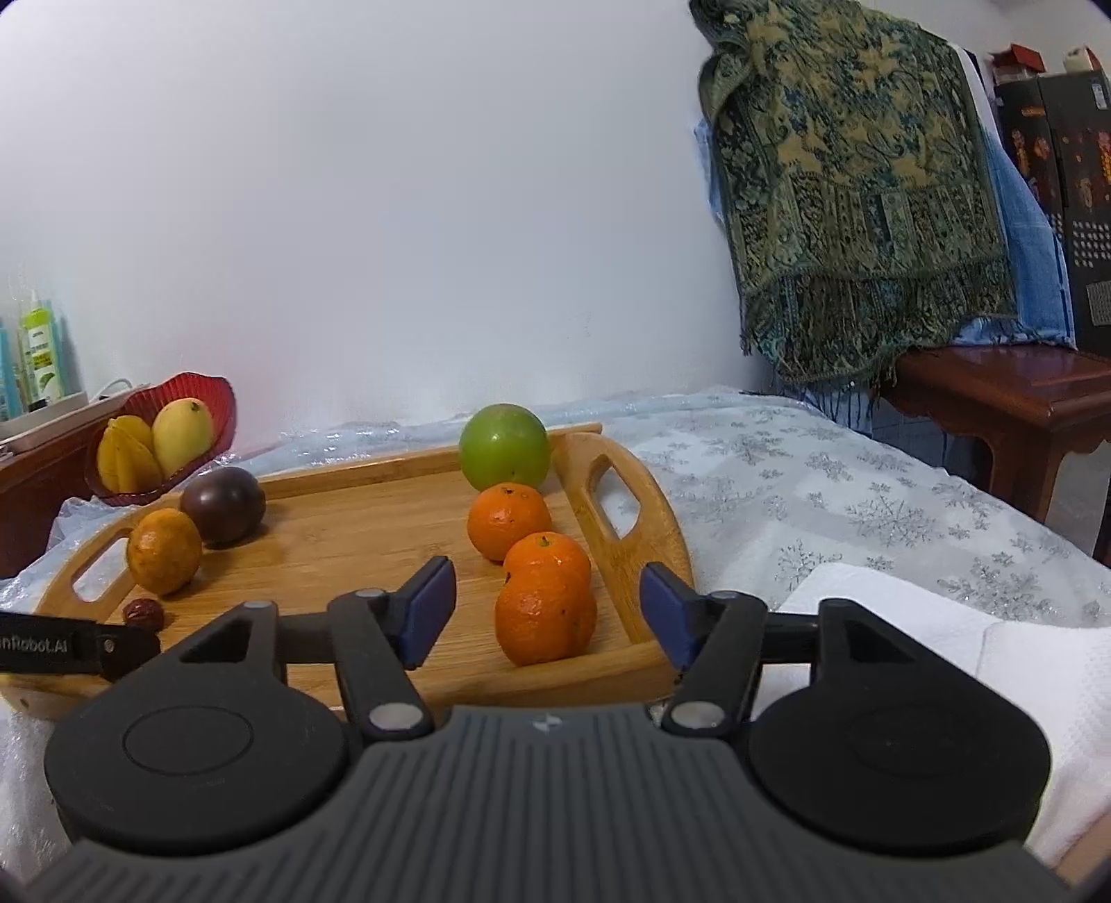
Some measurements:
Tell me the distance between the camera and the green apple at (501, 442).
Depth: 302 mm.
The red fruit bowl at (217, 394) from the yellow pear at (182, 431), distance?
Approximately 112 mm.
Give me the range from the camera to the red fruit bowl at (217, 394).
Close to 530 mm.
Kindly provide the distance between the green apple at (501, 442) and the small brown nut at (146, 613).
229 mm
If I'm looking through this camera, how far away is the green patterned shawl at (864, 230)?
It's 600 mm away.
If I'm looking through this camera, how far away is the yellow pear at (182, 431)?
Approximately 432 mm.
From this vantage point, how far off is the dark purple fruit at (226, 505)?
Around 288 mm.
